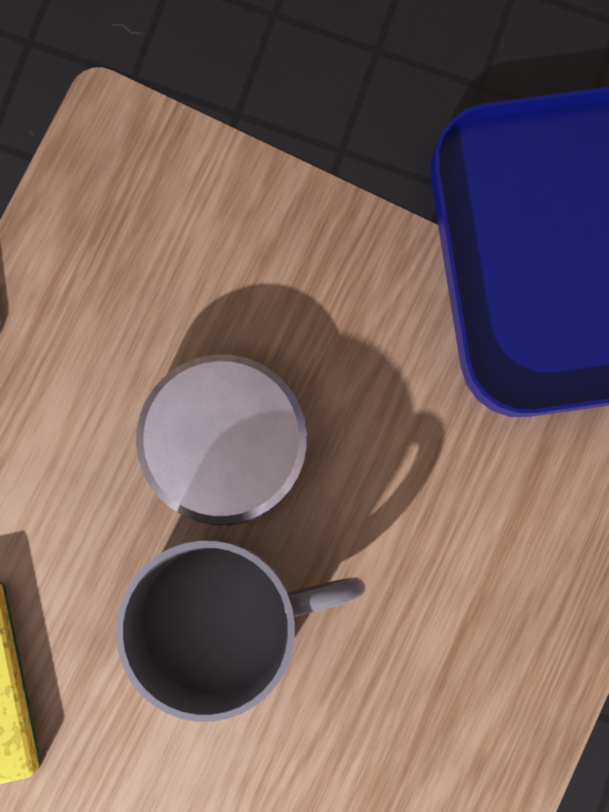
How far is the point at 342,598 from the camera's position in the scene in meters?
0.584

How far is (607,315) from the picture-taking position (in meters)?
0.671

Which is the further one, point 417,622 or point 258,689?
point 417,622

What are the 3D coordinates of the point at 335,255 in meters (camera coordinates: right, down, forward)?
(0.016, -0.080, 0.674)

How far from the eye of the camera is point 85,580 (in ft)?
2.140

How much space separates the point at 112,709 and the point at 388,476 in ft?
0.608

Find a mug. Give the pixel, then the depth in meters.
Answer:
(213,628), 0.647 meters

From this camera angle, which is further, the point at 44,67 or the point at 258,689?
the point at 44,67

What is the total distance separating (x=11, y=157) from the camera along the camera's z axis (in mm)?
677

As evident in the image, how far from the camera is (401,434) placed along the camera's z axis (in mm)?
664

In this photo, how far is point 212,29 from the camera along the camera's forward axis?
27.07 inches

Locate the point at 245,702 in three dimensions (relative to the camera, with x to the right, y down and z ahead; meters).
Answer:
(-0.026, 0.133, 0.568)

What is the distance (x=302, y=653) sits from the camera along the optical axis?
651mm

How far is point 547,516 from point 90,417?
24.4cm

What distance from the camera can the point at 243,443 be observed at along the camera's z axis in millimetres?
627

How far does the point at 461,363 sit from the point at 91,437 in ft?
0.647

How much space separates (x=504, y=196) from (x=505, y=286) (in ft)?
0.161

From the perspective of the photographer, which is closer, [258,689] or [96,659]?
[258,689]
